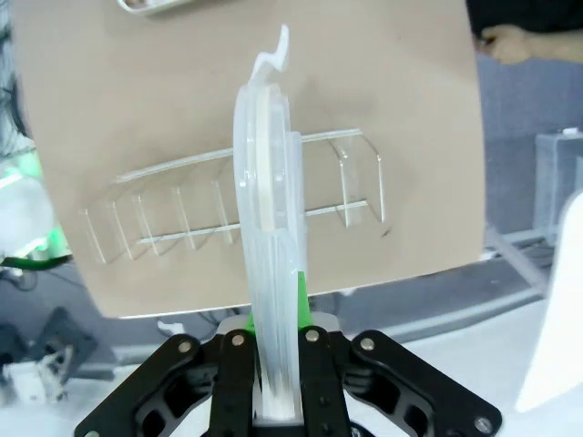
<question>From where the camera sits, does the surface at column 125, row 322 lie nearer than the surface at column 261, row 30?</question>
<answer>no</answer>
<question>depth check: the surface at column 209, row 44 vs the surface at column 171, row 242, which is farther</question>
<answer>the surface at column 171, row 242</answer>
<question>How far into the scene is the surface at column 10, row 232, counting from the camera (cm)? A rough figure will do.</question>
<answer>45 cm</answer>
